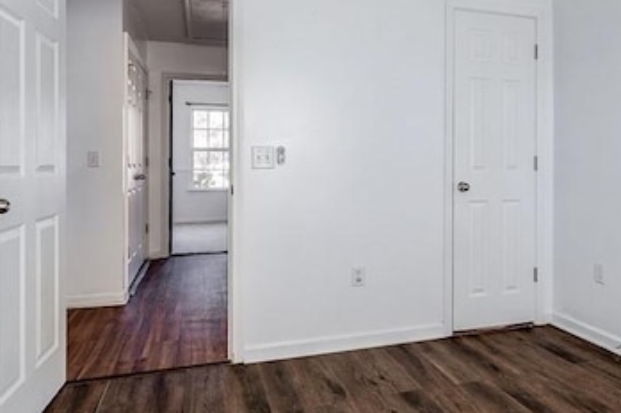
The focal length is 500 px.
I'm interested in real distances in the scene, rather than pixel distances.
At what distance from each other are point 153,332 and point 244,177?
131 cm

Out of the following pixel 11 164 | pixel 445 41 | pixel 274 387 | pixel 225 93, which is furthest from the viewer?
pixel 225 93

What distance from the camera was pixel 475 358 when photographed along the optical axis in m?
2.72

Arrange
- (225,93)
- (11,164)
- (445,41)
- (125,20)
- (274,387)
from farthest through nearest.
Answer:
(225,93)
(125,20)
(445,41)
(274,387)
(11,164)

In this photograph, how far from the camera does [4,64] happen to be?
1845 millimetres

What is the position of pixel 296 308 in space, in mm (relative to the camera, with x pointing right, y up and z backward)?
(-61, -565, -2851)

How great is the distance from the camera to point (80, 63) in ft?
12.7

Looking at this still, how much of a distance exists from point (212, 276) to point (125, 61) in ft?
6.96

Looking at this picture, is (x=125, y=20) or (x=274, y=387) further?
(x=125, y=20)

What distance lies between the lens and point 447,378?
2.49 m

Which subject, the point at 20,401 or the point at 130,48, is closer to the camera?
the point at 20,401

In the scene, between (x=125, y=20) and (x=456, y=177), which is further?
(x=125, y=20)

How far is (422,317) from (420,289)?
0.18 meters

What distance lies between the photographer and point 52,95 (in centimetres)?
231

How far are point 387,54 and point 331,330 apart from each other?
1645 mm

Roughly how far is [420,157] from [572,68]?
3.79 feet

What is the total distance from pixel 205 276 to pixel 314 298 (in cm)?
232

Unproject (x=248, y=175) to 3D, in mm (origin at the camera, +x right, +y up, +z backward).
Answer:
(-321, 178, -2734)

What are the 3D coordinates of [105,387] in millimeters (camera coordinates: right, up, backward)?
(-960, -855, -2570)

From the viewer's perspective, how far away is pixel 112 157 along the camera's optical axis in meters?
3.96

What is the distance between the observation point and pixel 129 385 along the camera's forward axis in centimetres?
258

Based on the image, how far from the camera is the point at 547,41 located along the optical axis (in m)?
3.11

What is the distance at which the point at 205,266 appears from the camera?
5439mm
